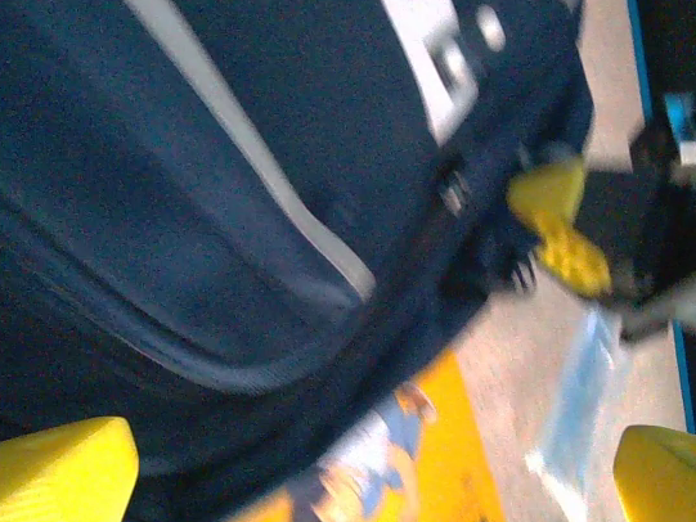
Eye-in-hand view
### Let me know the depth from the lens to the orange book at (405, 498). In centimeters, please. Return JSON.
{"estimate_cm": 23.4}

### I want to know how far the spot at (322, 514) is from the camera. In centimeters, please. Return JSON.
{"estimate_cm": 20.5}

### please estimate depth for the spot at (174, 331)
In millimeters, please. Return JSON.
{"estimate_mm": 127}

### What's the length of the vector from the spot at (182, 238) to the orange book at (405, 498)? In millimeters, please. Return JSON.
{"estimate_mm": 174}

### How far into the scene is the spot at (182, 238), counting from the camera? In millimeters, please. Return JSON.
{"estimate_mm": 125}

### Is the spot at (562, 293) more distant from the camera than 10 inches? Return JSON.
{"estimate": true}

